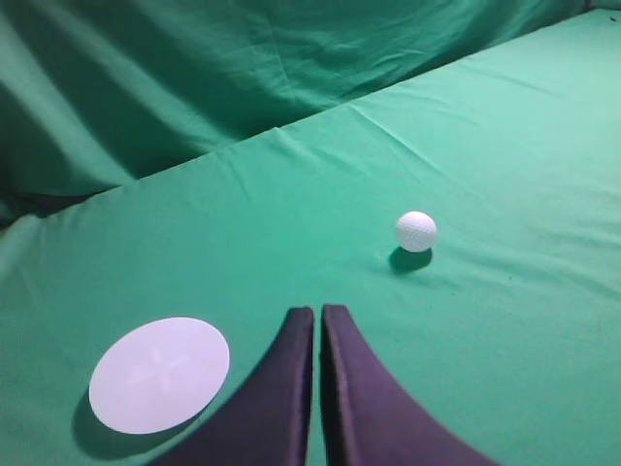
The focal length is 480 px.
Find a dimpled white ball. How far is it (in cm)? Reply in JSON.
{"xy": [417, 232], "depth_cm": 45.4}
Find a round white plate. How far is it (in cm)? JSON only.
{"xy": [160, 374], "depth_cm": 41.5}
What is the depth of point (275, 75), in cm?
78.6
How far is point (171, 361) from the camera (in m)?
0.42
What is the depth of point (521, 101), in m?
0.68
